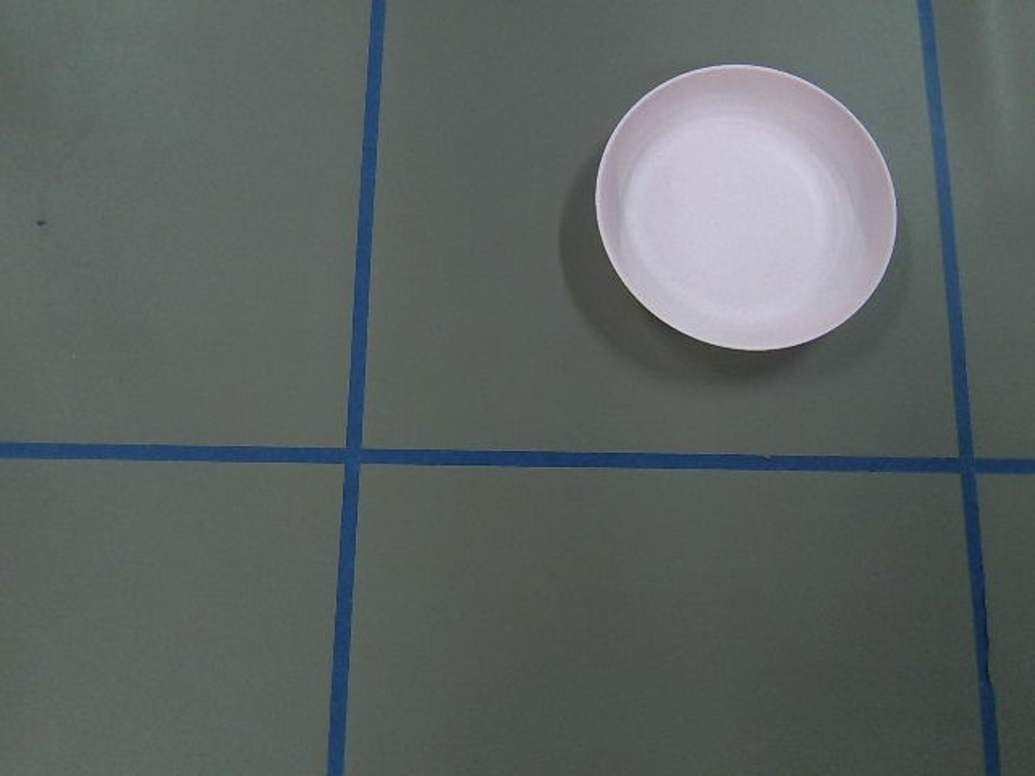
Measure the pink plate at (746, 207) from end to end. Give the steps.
Real span ≈ 20.0 cm
Edges: (638, 100), (852, 314)
Apparent span = sqrt((852 - 638)^2 + (314 - 100)^2) = 303 px
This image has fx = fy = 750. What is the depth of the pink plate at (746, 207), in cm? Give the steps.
Depth = focal length * real span / apparent span = 750 * 20.0 / 303 = 49.5 cm
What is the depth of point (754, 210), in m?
0.516
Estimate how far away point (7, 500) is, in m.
0.475
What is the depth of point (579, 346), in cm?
50.1
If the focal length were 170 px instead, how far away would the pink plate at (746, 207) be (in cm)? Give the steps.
Depth = focal length * real span / apparent span = 170 * 20.0 / 303 = 11.2 cm
